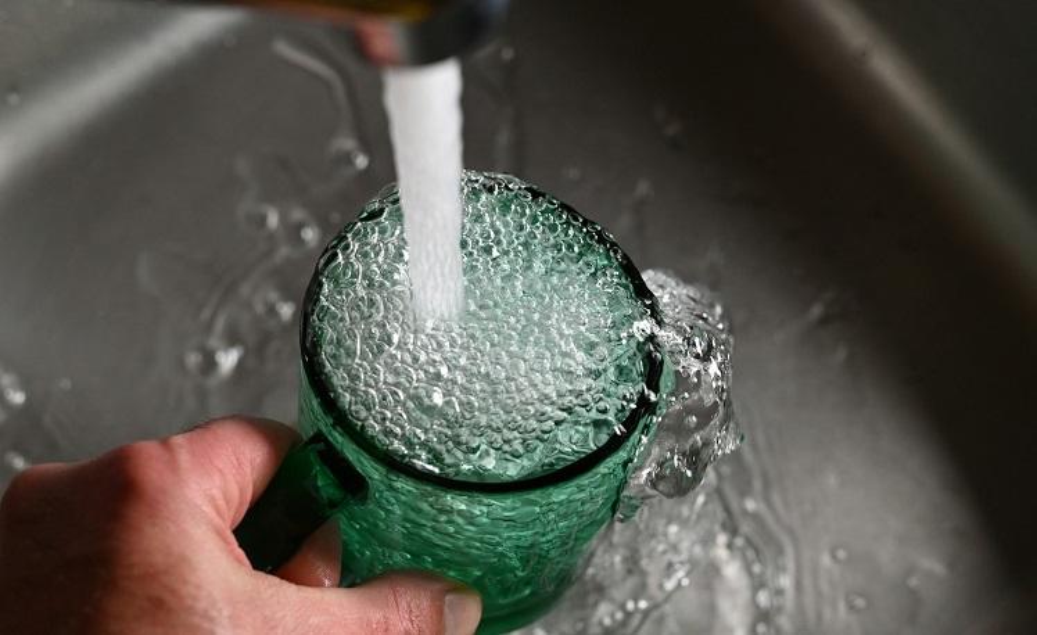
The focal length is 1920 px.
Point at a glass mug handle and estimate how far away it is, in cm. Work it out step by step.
Position in the image: (297, 502)
Endpoints: (248, 560), (340, 455)
Span in the image = √((340 - 248)² + (560 - 455)²) = 140 px
True span ≈ 3.2 cm
Depth = focal length · true span / span in the image = 1920 · 3.2 / 140 = 43.9 cm
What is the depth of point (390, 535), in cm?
47.2
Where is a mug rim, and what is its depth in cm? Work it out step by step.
Position in the image: (469, 484)
Endpoints: (308, 381), (660, 370)
Span in the image = √((660 - 308)² + (381 - 370)²) = 352 px
True span ≈ 8.1 cm
Depth = focal length · true span / span in the image = 1920 · 8.1 / 352 = 44.2 cm
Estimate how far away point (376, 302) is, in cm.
45.9
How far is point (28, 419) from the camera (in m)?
0.600
